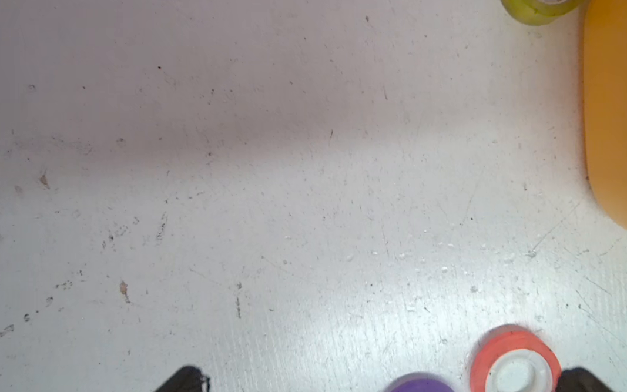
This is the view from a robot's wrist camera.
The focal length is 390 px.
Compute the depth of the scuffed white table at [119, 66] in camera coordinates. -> Maybe 20.6 cm.
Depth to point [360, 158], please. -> Approximately 20.6 cm.
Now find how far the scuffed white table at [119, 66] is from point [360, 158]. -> Close to 12.5 cm.
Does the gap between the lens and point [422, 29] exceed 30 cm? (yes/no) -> no
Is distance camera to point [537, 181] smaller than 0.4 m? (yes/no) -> yes
